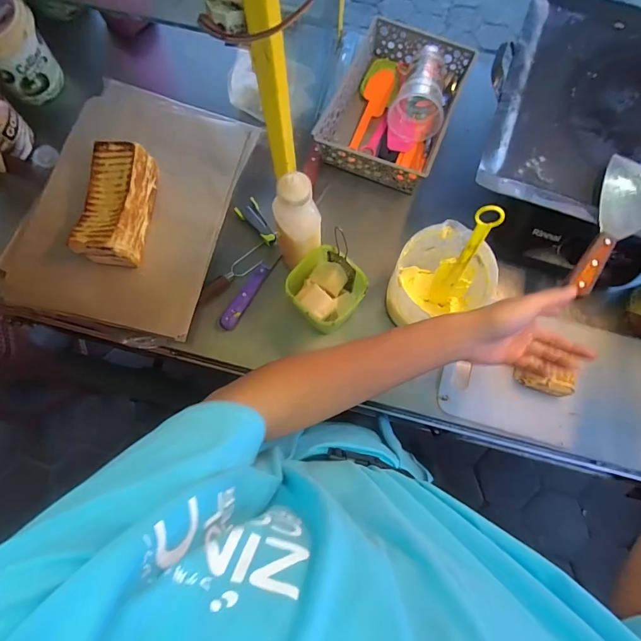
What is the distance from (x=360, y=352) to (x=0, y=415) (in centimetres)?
125.7

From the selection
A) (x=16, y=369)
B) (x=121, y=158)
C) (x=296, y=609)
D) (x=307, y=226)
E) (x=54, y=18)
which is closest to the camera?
(x=296, y=609)

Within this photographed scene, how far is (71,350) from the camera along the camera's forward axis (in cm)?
124.6

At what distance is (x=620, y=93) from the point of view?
1.810ft

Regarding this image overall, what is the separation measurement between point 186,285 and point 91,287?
14.8cm

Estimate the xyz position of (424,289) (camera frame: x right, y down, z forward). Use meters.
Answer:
(0.162, -0.047, 0.601)

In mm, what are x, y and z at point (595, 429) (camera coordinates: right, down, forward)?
(428, 170, 602)

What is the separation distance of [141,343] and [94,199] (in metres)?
0.231

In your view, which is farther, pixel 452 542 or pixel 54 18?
pixel 54 18

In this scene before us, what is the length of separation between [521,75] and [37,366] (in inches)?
55.41

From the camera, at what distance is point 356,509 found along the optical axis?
0.280m

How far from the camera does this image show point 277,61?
44.3 centimetres

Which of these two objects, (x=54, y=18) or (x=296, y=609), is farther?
(x=54, y=18)

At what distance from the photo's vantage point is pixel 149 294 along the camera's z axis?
1.975ft

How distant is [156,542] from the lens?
0.173 meters

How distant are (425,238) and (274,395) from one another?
313mm

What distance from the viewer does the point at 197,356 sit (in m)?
0.625

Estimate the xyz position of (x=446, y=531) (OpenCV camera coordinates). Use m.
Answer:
(0.093, 0.157, 0.288)

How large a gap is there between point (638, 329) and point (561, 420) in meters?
0.191

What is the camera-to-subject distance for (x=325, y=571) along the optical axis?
0.615 ft

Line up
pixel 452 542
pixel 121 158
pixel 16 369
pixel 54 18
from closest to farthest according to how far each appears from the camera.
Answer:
pixel 452 542, pixel 121 158, pixel 54 18, pixel 16 369

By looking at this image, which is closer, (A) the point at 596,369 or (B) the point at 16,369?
(A) the point at 596,369

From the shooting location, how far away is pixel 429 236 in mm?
531
